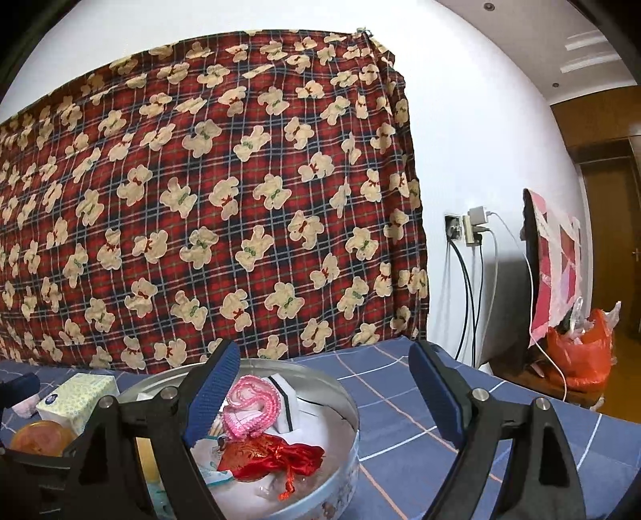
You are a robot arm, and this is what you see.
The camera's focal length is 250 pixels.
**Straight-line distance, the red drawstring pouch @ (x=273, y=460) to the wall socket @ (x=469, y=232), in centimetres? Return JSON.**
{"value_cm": 74.9}

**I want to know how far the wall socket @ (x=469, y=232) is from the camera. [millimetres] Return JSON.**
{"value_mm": 650}

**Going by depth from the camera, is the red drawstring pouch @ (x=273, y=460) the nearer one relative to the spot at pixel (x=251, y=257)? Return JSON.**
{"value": true}

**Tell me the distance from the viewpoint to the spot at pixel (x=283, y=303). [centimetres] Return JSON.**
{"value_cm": 47.2}

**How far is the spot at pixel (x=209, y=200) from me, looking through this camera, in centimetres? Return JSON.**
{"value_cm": 40.3}

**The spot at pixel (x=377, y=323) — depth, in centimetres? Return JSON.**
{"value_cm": 54.8}

